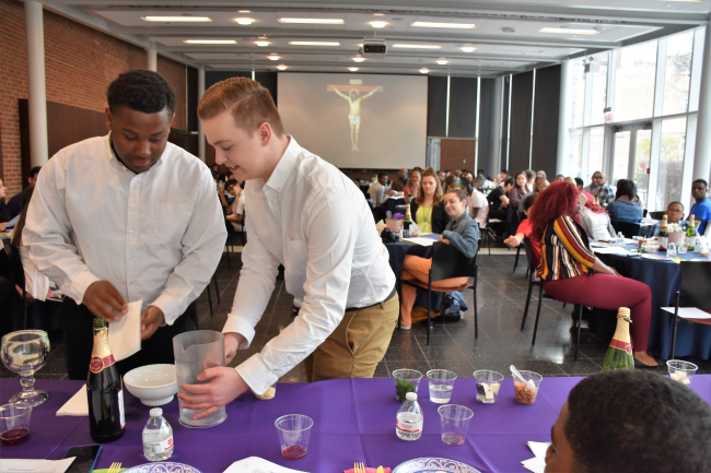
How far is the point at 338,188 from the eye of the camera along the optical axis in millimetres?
1345

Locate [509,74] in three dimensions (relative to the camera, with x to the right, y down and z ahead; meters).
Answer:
(5.02, -5.29, 15.84)

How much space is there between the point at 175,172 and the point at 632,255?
12.4ft

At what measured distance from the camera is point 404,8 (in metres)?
8.51

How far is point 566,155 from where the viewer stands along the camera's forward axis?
13.5m

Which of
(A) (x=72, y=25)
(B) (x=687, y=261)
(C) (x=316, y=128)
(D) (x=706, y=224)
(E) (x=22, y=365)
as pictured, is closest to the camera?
(E) (x=22, y=365)

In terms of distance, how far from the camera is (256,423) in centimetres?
127

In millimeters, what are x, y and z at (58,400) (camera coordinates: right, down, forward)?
(-846, 467, 1381)

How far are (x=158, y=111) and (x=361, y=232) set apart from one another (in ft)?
2.48

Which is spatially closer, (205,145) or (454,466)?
(454,466)

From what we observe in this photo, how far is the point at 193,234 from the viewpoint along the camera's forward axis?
179 cm

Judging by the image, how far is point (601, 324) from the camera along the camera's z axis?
448cm

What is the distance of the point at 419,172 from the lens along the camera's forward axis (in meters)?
8.02

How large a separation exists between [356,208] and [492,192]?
8721mm

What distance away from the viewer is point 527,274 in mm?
6695

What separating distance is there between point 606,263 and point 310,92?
1308cm

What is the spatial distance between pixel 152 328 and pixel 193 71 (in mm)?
15911

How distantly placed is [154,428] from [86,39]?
38.5ft

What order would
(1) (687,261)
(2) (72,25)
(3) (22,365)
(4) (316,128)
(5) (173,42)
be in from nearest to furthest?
(3) (22,365), (1) (687,261), (2) (72,25), (5) (173,42), (4) (316,128)

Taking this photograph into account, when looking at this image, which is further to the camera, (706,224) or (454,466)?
(706,224)

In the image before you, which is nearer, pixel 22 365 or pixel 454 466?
pixel 454 466

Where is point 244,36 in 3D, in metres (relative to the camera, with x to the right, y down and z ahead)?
(-2.46, -4.44, 10.76)

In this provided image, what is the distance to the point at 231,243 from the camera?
859 centimetres
